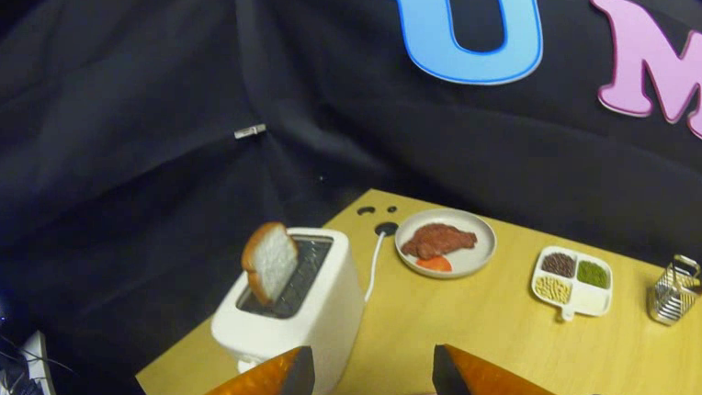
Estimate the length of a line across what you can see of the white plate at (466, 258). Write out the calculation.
True span ~ 20.4 cm
Edges: (395, 243), (495, 243)
Apparent span = 495 - 395 = 100 px
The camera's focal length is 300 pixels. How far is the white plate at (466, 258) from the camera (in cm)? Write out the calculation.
Distance = focal length * true span / apparent span = 300 * 20.4 / 100 = 61.2 cm
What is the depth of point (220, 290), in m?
0.89
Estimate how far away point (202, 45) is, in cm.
57.7
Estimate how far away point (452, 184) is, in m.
0.72
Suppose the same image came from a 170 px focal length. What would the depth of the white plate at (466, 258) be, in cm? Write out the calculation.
Distance = focal length * true span / apparent span = 170 * 20.4 / 100 = 34.7 cm
